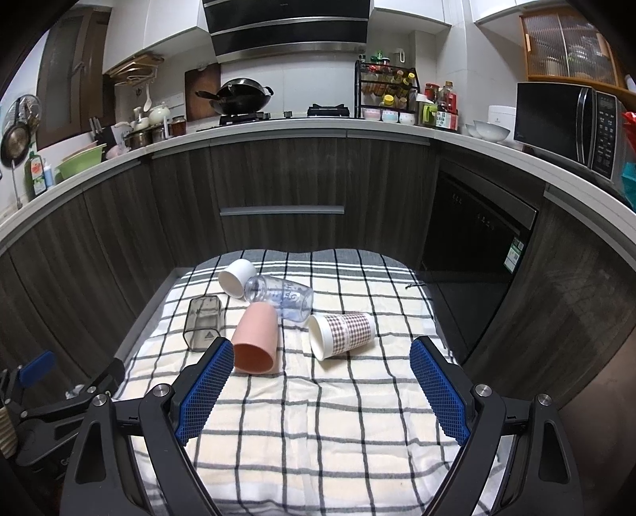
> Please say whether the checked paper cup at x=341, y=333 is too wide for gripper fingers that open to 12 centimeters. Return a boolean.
false
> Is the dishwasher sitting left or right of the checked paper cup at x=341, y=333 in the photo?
right
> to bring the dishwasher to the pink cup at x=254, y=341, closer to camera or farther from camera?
closer
